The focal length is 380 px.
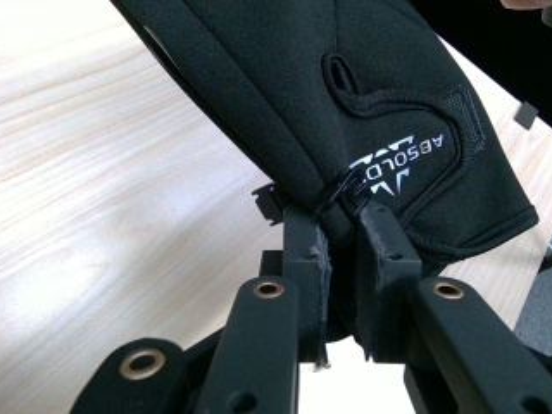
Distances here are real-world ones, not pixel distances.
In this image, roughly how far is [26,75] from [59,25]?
0.059 metres

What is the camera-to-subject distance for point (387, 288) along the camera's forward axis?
0.074 m

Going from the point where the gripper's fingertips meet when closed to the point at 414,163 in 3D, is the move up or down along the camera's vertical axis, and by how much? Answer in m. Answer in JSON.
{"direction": "up", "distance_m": 0.019}

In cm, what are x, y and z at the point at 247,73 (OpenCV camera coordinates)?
(-0.6, -2.9, 8.2)

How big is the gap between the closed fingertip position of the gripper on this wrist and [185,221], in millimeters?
160

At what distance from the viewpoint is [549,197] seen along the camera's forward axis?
359 millimetres

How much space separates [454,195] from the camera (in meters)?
0.097

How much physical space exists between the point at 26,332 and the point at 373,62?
0.700ft

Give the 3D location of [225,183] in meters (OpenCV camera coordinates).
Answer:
(-0.036, -0.017, 0.274)

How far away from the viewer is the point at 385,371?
23.6 centimetres

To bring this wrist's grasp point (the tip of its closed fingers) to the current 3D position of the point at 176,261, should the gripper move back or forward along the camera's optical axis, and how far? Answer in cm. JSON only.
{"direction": "forward", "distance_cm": 12.6}

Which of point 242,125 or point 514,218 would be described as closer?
point 242,125

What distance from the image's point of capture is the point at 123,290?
0.224 metres

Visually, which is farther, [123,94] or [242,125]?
[123,94]

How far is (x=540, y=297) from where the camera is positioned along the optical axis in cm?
107.3

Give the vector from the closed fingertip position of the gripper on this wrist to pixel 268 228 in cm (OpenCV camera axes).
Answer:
(-2.3, 0.8, 15.3)

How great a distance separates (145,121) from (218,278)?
13.1 cm

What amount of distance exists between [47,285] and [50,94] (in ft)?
0.460

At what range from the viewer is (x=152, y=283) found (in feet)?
0.751

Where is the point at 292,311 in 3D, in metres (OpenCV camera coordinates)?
(0.003, 0.018, 0.065)

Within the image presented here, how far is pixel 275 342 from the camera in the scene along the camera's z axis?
58 mm

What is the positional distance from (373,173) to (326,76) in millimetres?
26

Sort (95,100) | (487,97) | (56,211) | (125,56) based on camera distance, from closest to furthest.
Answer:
(56,211) → (95,100) → (125,56) → (487,97)

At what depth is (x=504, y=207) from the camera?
102 millimetres

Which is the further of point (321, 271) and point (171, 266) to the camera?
point (171, 266)

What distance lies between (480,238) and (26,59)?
12.67 inches

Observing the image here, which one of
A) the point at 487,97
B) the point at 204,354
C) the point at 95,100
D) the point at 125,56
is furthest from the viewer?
the point at 487,97
